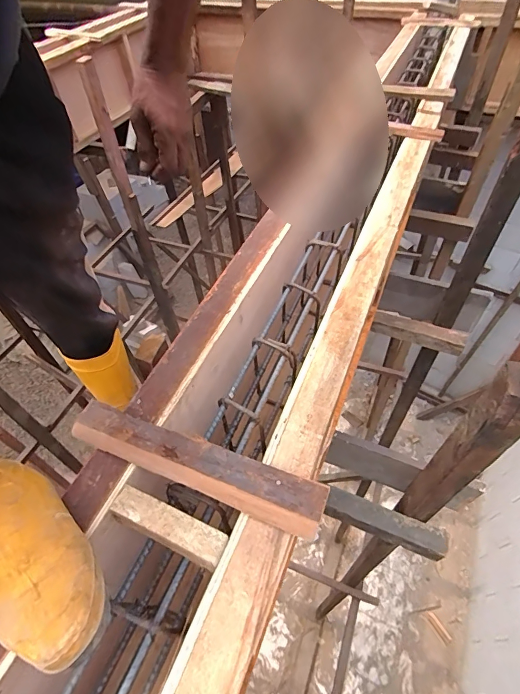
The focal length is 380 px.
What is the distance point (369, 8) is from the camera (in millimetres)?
1892

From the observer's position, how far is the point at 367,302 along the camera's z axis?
0.686m

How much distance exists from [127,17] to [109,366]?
2.249 meters

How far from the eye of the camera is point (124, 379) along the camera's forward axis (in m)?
0.803

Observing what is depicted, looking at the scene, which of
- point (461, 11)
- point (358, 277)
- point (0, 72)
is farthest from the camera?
point (461, 11)

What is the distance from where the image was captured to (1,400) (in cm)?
164.8

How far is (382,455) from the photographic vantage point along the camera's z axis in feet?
2.655

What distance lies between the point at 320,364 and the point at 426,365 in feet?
2.903

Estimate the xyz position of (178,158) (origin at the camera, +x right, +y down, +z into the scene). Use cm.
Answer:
(-10.5, -24.4, 49.3)

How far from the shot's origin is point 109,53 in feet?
6.147

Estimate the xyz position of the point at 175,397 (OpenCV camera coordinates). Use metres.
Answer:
(-0.128, 0.076, 0.575)

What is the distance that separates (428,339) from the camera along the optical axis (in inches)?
43.90

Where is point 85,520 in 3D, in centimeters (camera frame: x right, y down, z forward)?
(-21.3, 21.2, 46.5)

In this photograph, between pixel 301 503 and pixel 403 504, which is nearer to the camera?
pixel 301 503

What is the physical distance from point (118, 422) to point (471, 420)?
1.677 feet

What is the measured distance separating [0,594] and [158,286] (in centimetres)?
233.1

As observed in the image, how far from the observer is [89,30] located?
1.830 meters

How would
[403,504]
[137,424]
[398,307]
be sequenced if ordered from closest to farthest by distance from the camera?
1. [137,424]
2. [403,504]
3. [398,307]

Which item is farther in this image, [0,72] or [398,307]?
[398,307]

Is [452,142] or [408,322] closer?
[408,322]

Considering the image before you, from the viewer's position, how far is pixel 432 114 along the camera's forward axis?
1.148 m

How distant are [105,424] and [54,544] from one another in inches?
6.28

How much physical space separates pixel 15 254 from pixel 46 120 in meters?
0.164
